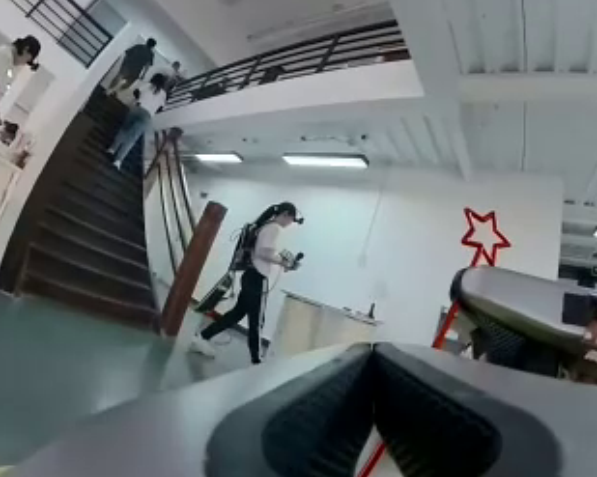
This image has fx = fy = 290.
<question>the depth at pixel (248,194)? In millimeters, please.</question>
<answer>4517</answer>
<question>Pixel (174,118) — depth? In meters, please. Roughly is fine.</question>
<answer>4.36</answer>
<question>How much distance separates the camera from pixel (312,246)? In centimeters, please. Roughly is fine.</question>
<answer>348</answer>
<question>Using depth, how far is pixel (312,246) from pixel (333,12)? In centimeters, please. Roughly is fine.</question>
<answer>488</answer>
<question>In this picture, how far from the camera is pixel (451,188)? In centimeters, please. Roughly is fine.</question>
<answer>270</answer>
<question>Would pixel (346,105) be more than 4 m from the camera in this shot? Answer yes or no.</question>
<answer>No</answer>
